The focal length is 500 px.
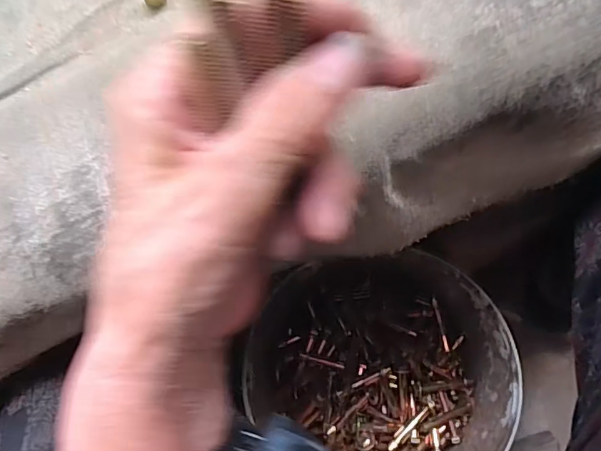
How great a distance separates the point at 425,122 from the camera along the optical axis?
0.726ft

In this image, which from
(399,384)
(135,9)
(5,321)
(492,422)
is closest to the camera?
(5,321)

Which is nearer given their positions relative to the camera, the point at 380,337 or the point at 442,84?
the point at 442,84

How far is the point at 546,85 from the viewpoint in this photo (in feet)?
0.745

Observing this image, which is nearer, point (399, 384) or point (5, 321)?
point (5, 321)

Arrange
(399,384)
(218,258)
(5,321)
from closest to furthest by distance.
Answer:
(218,258) → (5,321) → (399,384)

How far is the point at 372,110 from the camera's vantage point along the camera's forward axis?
212mm

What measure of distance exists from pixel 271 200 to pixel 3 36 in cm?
18.6

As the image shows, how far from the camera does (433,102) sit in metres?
0.218

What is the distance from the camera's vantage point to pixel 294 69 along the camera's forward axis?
0.462ft

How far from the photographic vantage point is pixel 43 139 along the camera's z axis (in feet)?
0.725

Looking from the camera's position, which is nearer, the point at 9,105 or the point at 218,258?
the point at 218,258

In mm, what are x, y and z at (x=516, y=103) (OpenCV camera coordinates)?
(93, -51, 229)

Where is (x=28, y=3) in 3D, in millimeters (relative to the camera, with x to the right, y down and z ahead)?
(-127, -102, 240)

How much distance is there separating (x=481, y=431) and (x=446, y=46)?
16.13 inches

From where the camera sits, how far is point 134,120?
133 mm

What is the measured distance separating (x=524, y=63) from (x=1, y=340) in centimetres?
25.6

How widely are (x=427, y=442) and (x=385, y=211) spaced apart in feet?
1.233

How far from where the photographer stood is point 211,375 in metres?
0.176

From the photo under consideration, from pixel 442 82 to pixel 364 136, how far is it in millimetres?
38

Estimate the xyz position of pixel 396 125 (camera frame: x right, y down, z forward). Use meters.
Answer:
(0.039, -0.040, 0.218)

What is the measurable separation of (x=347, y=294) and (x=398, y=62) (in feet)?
1.450

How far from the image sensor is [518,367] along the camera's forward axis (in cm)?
44.5
